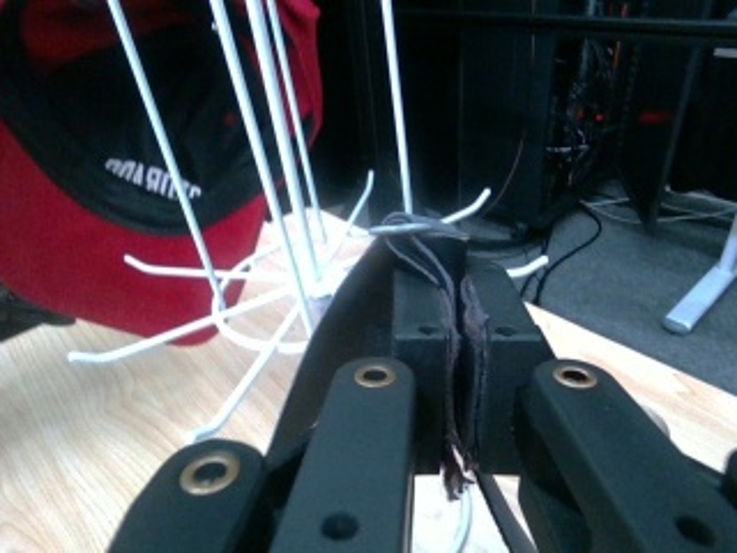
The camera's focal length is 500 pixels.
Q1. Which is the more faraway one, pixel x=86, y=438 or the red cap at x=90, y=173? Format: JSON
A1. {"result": "pixel x=86, y=438"}

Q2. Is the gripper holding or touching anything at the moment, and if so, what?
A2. A white wire of the rack

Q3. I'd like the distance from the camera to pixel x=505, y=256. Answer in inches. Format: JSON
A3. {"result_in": 67.5}

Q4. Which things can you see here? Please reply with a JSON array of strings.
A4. ["red and black cap", "white wire rack", "black robot gripper", "light wood surface", "dark cabinet with cables", "grey floor"]

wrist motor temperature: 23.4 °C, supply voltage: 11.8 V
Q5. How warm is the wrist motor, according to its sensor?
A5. 23.4 °C

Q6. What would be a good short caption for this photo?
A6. Robot gripper at a white wire rack

